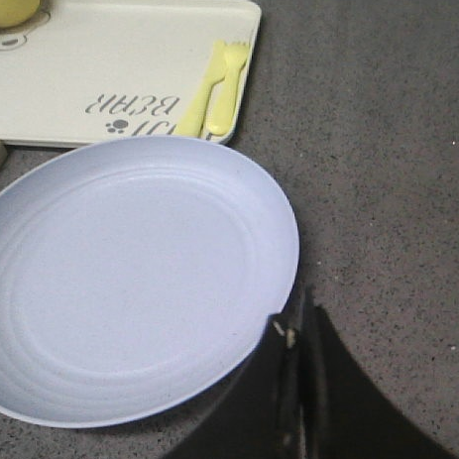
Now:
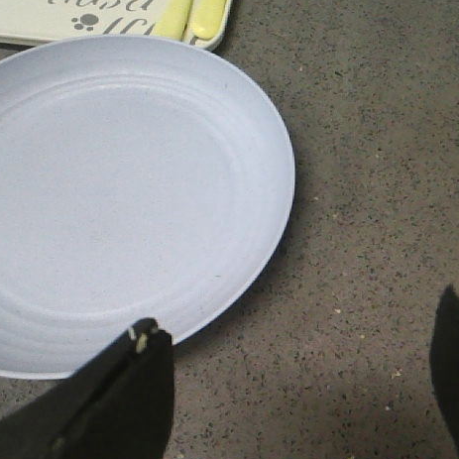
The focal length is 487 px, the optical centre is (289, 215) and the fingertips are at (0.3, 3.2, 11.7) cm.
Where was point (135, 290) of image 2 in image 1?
[162, 350]
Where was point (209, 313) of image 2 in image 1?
[227, 366]
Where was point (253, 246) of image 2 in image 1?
[264, 306]
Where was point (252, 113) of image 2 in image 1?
[260, 193]
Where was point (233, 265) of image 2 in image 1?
[248, 323]
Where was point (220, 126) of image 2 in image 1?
[233, 206]
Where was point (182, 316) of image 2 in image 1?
[204, 371]
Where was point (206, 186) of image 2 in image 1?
[222, 257]
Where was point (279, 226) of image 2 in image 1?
[287, 288]
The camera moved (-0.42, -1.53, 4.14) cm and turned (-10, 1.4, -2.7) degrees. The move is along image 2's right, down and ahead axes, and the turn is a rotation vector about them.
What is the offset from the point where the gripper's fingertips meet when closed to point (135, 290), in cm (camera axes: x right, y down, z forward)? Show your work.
In image 1: (162, 350)
Lens distortion: small
Without the rotation = (162, 350) rotated by (10, -1.4, 2.7) degrees = (149, 256)
Parallax in y = 256 - 290 = -34 px
Pixels from centre = 256 - 215 = 41 px
Depth = (focal length × move down - pixels from centre × move ahead) / parallax = (487 × (-1.53) - 41 × 4.14) / (-34) = (-745.11 - 169.74) / (-34) = -914.85 / (-34) = 26.9 cm
Right of the camera = (x - centre x) × depth / focal length = (135 - 289) × 26.9 / 487 = -8.5 cm
Down from the camera = (y - centre y) × depth / focal length = (290 - 215) × 26.9 / 487 = 4.1 cm
Offset = (right, down, depth) - fingertips = (-8.5, 4.1, 26.9) - (0.3, 3.2, 11.7) = (-8.8, 0.9, 15.2) cm
Between the fingers? no
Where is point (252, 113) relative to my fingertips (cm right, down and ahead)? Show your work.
In image 1: (260, 193)
Lens distortion: small
Without the rotation = (260, 193) rotated by (10, -1.4, 2.7) degrees = (250, 104)
Parallax in y = 104 - 113 = -9 px, too small to triangulate
Estimated depth ≈ 31.1 cm
Right of the camera = (x - centre x) × depth / focal length = (252 - 289) × 31.1 / 487 = -2.4 cm
Down from the camera = (y - centre y) × depth / focal length = (113 - 215) × 31.1 / 487 = -6.5 cm
Offset = (right, down, depth) - fingertips = (-2.4, -6.5, 31.1) - (0.3, 3.2, 11.7) = (-2.7, -9.7, 19.4) cm
Between the fingers? no
